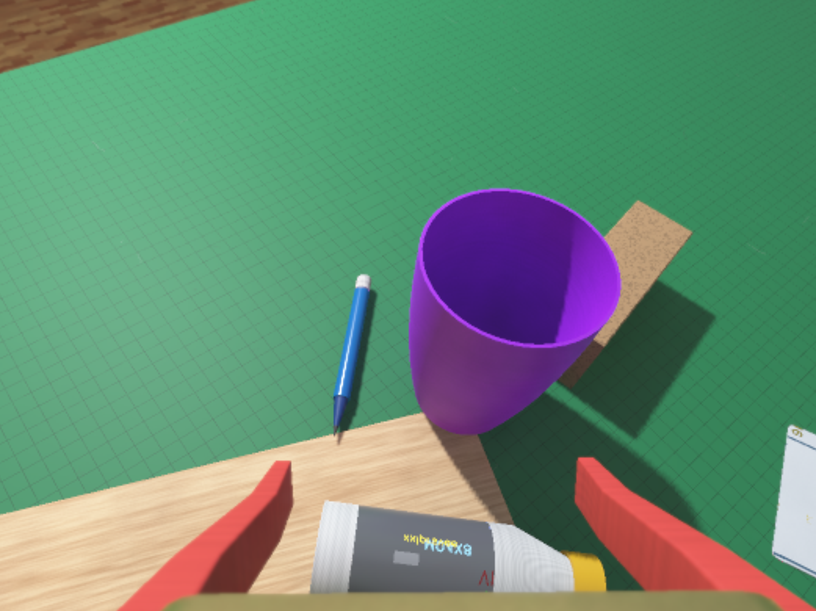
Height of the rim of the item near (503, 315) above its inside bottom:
4 inches
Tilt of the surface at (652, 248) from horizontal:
0 degrees
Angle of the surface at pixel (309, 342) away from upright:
90 degrees
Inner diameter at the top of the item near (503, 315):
3 inches
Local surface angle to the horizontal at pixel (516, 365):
89 degrees
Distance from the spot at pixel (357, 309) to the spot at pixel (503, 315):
3 inches
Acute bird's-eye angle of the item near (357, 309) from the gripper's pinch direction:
82 degrees
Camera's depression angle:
53 degrees
